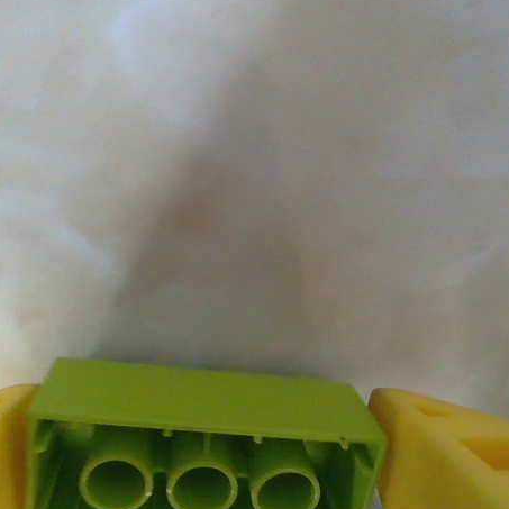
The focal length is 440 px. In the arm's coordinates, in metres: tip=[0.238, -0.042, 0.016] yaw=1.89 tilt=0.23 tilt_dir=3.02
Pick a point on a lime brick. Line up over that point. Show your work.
Lime brick: at (202, 396)
Where the gripper would land: (207, 408)
Gap right in the picture ≈ -0.003 m
Gap up in the picture ≈ 0.008 m
Picture right, in the arm's axes = (cos(yaw), sin(yaw)) = (cos(1.89), sin(1.89)) = (-0.314, 0.949)
Picture up, in the arm's axes = (-sin(yaw), cos(yaw)) = (-0.949, -0.314)
Move = gap right × picture right + gap up × picture up = -0.003 × (-0.314, 0.949) + 0.008 × (-0.949, -0.314) = (-0.007, -0.005) m
Target = tip + move = (0.238, -0.042) + (-0.007, -0.005) = (0.231, -0.047) m
Distance to move = √((-0.007)² + (-0.005)²) = 0.009 m
Already lined up (within 0.02 m)? 0.009 < 0.02, so yes
